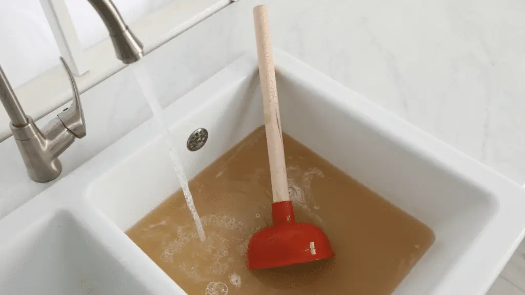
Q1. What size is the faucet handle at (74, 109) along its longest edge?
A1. 4.7 inches

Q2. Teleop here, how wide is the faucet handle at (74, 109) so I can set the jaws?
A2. 1.4 inches

